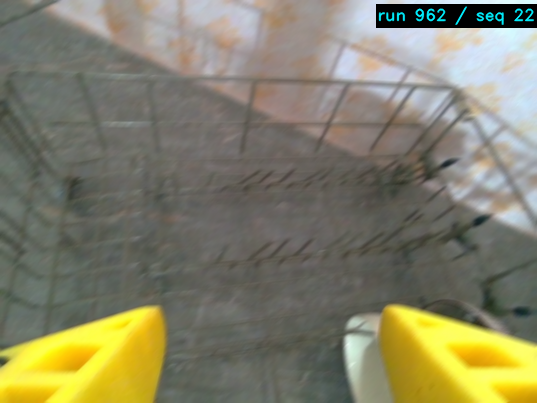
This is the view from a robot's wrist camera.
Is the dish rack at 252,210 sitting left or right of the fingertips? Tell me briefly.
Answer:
Going by the photo, left.
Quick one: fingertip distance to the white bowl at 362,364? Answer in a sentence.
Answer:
I'd put it at 289 mm.
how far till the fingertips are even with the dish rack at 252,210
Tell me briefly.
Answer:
The dish rack at 252,210: 334 mm.
